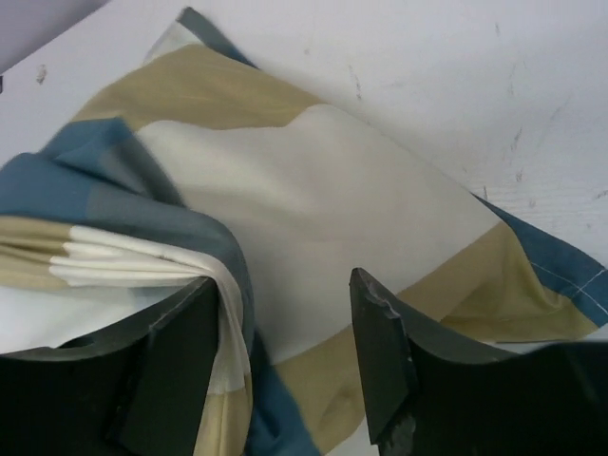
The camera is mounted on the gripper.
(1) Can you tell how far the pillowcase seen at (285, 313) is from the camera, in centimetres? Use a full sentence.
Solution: The pillowcase seen at (285, 313) lies at roughly 21.2cm from the camera.
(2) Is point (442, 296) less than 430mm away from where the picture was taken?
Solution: Yes
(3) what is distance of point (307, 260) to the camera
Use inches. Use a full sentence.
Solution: Point (307, 260) has a depth from the camera of 8.7in.
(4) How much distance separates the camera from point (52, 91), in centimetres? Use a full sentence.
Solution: Point (52, 91) sits 59.9cm from the camera.
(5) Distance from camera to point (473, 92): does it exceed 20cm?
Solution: Yes
